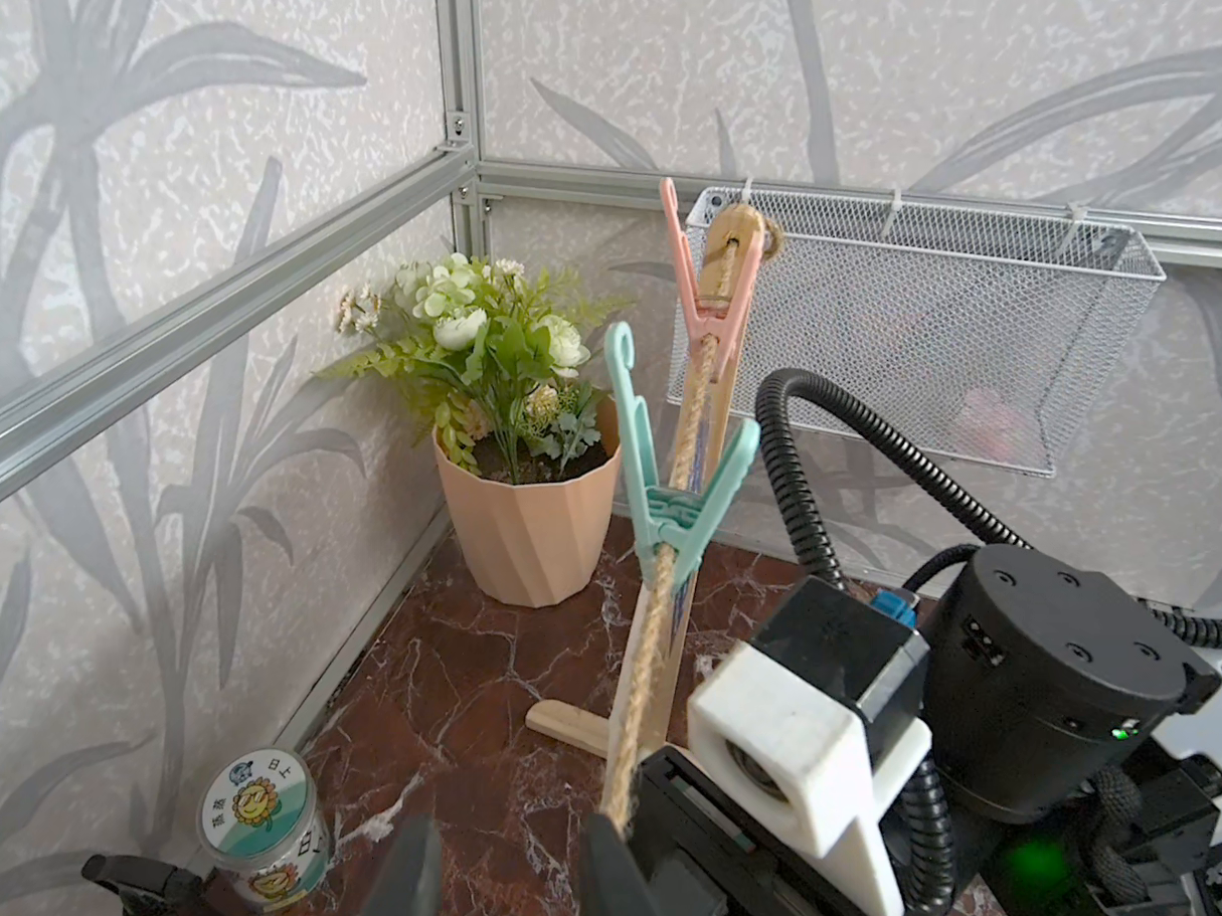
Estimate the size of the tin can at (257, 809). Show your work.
Real span: about 11.0 cm
Opposite edges: (233, 761), (301, 896)
Span in pixels = sqrt((301 - 233)^2 + (896 - 761)^2) = 151 px
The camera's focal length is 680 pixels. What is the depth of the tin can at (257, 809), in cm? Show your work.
Distance = focal length * real span / span in pixels = 680 * 11.0 / 151 = 49.5 cm
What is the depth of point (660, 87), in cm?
65.4
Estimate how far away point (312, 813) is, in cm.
52.0
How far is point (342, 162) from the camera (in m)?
0.590
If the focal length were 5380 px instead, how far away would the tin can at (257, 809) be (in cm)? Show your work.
Distance = focal length * real span / span in pixels = 5380 * 11.0 / 151 = 391.9 cm
